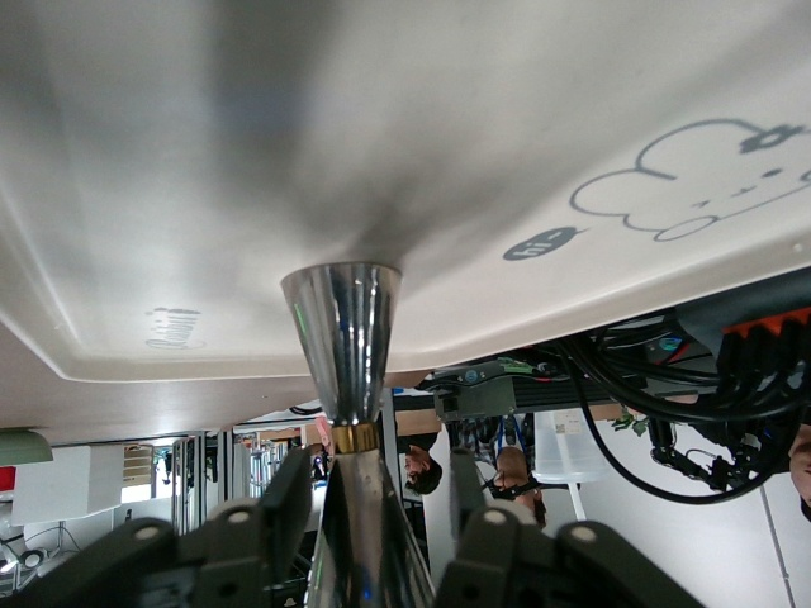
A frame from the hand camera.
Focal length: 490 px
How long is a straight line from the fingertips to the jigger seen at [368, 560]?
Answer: 32 mm
